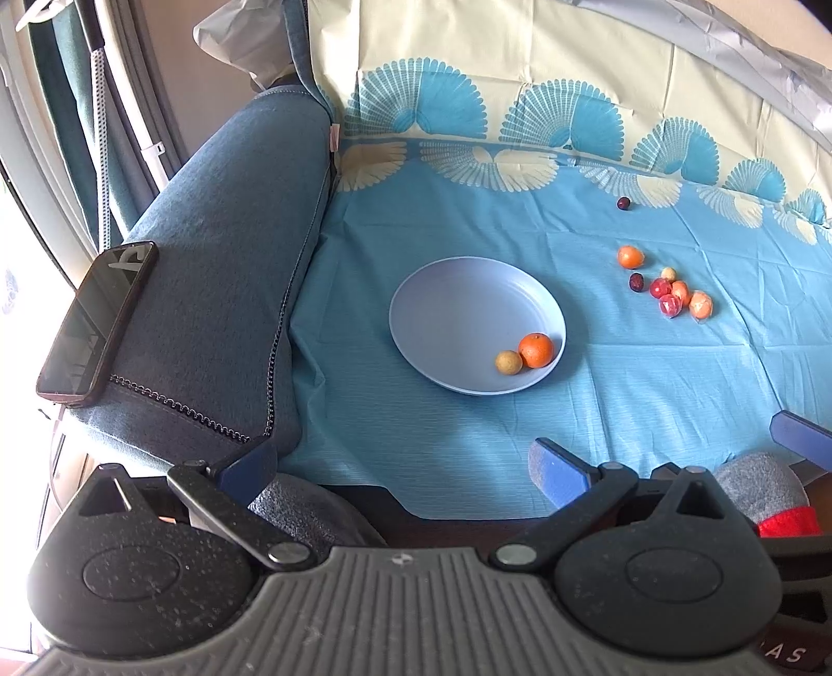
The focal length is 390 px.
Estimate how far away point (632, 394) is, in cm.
38.0
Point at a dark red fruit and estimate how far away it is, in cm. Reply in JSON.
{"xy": [660, 287], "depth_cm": 45.2}
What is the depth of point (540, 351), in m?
0.386
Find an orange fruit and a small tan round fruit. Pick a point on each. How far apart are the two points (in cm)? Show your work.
Orange fruit: pixel (535, 348), depth ≈ 38.7 cm
Small tan round fruit: pixel (509, 362), depth ≈ 38.8 cm
Offset across the image ≈ 3.2 cm
Depth offset = 38.8 - 38.7 = 0.1 cm
Total distance = √(offset across the image² + depth offset²) = √(3.2² + 0.1²) = 3.2 cm
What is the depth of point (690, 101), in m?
0.527
